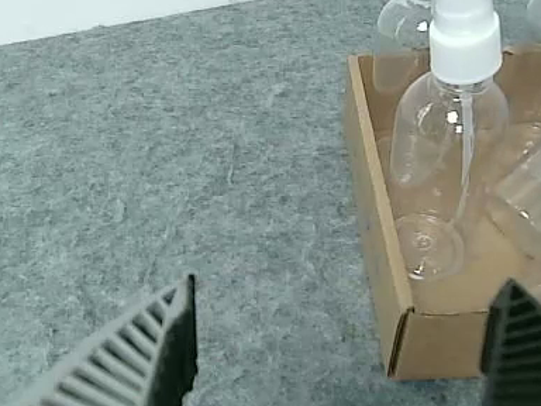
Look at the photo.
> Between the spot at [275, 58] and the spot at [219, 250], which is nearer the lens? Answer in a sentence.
The spot at [219, 250] is closer.
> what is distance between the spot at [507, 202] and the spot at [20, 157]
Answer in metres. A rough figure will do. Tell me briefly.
0.31 m
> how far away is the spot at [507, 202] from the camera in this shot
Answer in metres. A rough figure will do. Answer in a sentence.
That's 0.36 m.
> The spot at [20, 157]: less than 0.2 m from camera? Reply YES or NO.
NO.
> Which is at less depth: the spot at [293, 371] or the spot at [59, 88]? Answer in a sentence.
The spot at [293, 371] is closer.
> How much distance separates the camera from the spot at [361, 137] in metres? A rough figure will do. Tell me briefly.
Maybe 0.33 m.
